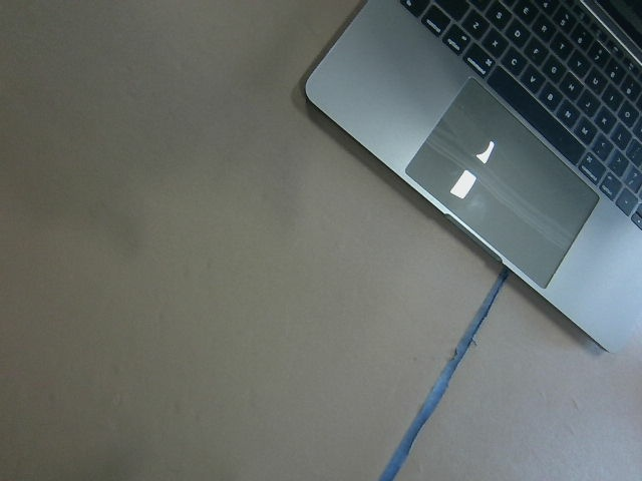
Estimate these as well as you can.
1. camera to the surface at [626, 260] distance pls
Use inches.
14.1
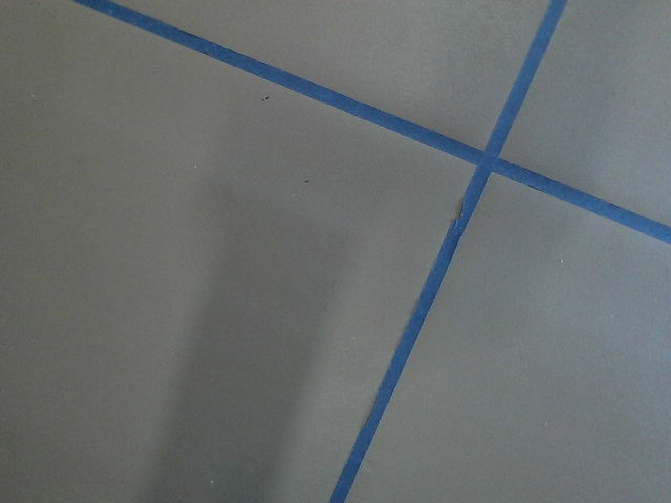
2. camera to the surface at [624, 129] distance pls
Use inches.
12.7
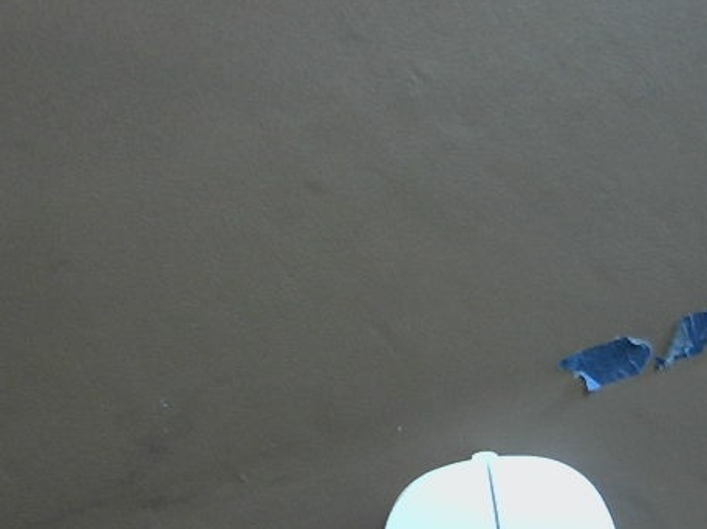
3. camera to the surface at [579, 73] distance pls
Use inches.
6.5
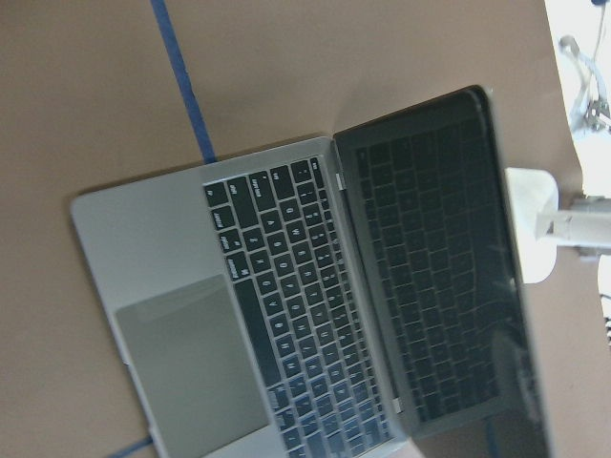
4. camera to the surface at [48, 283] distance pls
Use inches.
12.4
